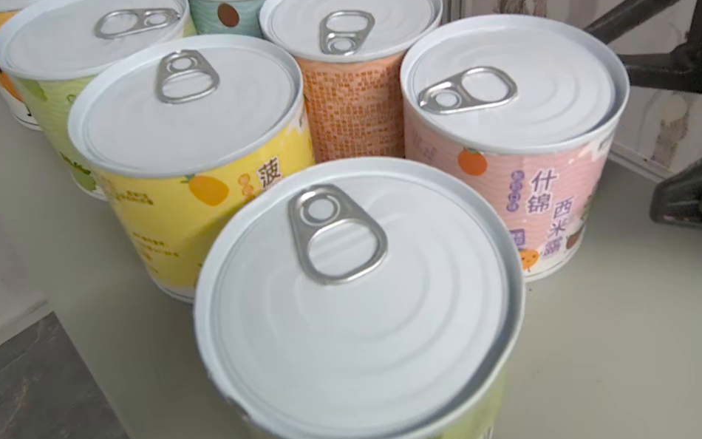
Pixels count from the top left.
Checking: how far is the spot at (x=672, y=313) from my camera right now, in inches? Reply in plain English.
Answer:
The spot at (x=672, y=313) lies at roughly 6.5 inches from the camera.
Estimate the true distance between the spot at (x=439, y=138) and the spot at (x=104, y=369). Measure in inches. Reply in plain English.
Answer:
The vector from the spot at (x=439, y=138) to the spot at (x=104, y=369) has a length of 5.3 inches.
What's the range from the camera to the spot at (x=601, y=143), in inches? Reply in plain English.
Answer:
The spot at (x=601, y=143) has a depth from the camera of 5.6 inches.
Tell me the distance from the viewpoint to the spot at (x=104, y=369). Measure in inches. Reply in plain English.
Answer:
The spot at (x=104, y=369) sits 7.1 inches from the camera.
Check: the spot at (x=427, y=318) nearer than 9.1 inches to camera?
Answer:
Yes
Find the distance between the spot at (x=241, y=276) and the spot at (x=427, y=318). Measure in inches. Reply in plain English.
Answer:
The spot at (x=241, y=276) and the spot at (x=427, y=318) are 1.8 inches apart.
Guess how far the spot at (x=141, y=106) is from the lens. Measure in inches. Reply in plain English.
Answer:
The image puts the spot at (x=141, y=106) at a depth of 6.8 inches.
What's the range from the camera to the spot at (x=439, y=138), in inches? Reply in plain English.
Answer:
The z-distance from the camera to the spot at (x=439, y=138) is 5.9 inches.
